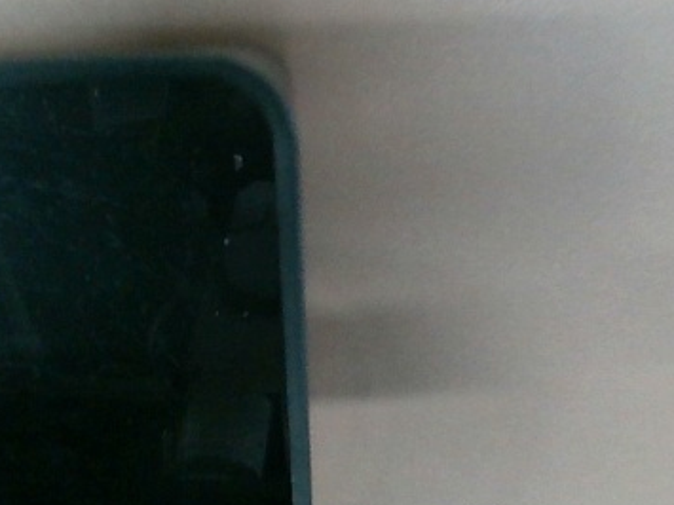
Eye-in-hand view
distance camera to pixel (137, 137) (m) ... 0.180
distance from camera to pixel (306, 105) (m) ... 0.206
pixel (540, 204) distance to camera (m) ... 0.215
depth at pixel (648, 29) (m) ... 0.197
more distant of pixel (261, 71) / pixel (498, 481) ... pixel (498, 481)
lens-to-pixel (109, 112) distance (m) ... 0.177
